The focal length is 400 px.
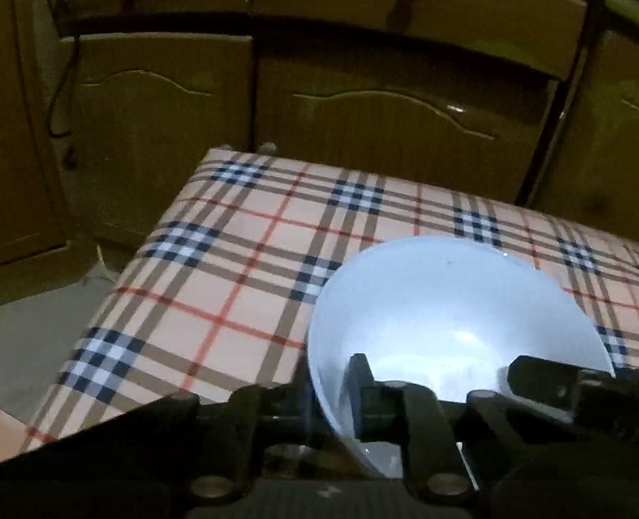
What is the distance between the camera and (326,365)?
0.15 meters

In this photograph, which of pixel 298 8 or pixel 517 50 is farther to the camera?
pixel 298 8

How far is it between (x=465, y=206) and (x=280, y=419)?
280mm

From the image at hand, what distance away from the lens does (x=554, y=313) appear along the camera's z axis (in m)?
0.16

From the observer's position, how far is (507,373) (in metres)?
0.17

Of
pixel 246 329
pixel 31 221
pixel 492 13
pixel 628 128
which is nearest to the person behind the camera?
pixel 246 329

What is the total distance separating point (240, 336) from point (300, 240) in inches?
3.50

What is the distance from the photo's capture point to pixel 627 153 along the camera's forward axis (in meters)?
0.38

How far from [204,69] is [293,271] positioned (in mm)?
365

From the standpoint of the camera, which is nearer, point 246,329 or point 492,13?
point 246,329

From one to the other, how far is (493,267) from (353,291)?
2.77 inches

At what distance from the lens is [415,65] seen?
1.362 feet

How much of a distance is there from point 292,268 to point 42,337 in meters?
0.72

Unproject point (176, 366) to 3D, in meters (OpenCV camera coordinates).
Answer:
(-0.072, 0.053, 0.186)

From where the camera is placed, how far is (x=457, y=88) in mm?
418

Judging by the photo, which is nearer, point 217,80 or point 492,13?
point 492,13

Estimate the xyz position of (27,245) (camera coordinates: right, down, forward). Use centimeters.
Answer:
(-61.8, -3.7, 68.3)

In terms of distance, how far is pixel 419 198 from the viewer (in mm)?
327

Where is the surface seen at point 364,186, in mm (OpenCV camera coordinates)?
(38, -62, 332)

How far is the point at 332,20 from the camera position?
0.39 metres

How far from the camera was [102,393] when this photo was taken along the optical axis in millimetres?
166

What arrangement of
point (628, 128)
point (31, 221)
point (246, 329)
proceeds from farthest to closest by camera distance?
point (31, 221)
point (628, 128)
point (246, 329)

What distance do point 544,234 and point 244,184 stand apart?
0.26 m
